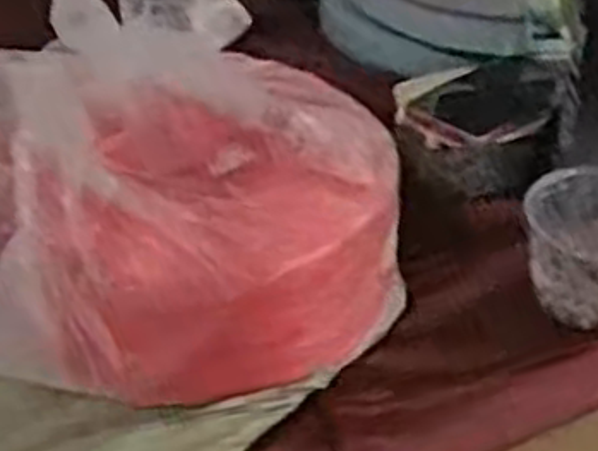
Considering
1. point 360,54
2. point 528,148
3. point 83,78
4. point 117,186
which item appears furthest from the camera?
point 360,54

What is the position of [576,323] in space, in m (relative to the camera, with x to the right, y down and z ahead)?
(0.199, 0.070, 0.813)

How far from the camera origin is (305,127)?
28.81 inches

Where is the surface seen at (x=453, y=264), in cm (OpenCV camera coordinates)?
(11.6, 3.0, 86.1)

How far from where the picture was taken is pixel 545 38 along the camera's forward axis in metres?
0.977

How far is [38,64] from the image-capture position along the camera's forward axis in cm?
76.6

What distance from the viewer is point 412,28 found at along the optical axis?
1.019 m

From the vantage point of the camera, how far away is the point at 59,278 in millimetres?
670

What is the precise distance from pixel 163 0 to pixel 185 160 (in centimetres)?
11.4

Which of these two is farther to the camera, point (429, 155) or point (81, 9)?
point (429, 155)

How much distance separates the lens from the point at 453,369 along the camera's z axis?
78.2cm

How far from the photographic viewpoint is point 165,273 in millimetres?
688

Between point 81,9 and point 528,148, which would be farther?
point 528,148

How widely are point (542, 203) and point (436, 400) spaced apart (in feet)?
0.579

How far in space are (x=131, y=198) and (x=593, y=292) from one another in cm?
33.2

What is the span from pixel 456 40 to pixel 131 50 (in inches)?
13.33

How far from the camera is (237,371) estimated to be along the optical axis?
28.13 inches

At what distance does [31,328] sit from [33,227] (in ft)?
0.221

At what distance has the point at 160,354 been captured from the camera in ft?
2.286

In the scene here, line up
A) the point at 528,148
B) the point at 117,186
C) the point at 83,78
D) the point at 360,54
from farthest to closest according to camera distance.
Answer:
1. the point at 360,54
2. the point at 528,148
3. the point at 83,78
4. the point at 117,186

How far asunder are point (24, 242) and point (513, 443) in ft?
1.061

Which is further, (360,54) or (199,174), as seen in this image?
(360,54)

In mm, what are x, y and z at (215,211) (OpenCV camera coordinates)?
(-53, -9, 730)
